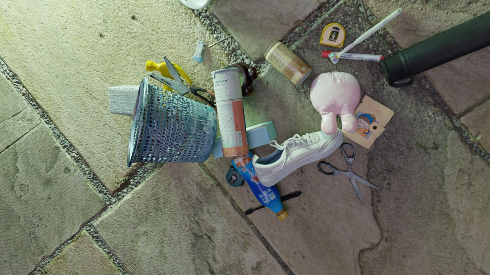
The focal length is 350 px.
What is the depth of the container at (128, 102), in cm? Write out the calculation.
Edges: (107, 90), (148, 90)
Physical size across the line of sight ~ 11.8 cm
Apparent size = 148 - 107 = 41 px
Depth = focal length * physical size / apparent size = 350 * 11.8 / 41 = 100.7 cm
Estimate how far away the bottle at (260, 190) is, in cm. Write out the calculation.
Edges: (235, 157), (281, 220)
Physical size across the line of sight ~ 21.5 cm
Apparent size = sqrt((281 - 235)**2 + (220 - 157)**2) = 78 px
Depth = focal length * physical size / apparent size = 350 * 21.5 / 78 = 96.5 cm
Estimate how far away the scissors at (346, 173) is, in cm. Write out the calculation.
Edges: (343, 143), (379, 190)
Physical size across the line of sight ~ 15.7 cm
Apparent size = sqrt((379 - 343)**2 + (190 - 143)**2) = 59 px
Depth = focal length * physical size / apparent size = 350 * 15.7 / 59 = 93.1 cm
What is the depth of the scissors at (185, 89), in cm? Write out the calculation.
Edges: (149, 73), (216, 110)
Physical size across the line of sight ~ 21.3 cm
Apparent size = sqrt((216 - 149)**2 + (110 - 73)**2) = 77 px
Depth = focal length * physical size / apparent size = 350 * 21.3 / 77 = 96.8 cm
